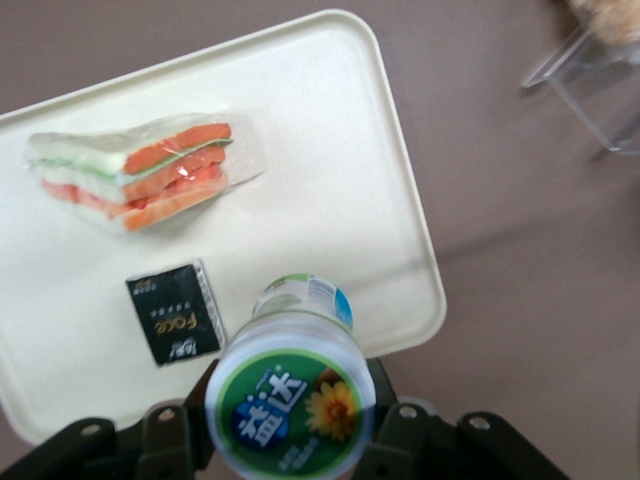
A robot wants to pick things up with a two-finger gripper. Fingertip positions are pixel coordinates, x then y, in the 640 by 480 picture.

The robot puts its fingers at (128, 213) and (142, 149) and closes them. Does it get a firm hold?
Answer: No

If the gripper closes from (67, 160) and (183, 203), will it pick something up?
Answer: No

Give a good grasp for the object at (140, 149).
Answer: [[105, 118], [110, 245]]

